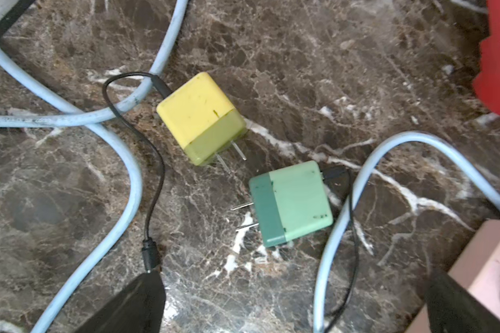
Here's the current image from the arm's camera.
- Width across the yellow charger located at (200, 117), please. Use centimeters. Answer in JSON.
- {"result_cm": 4.1}
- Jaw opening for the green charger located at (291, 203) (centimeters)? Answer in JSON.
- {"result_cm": 4.6}
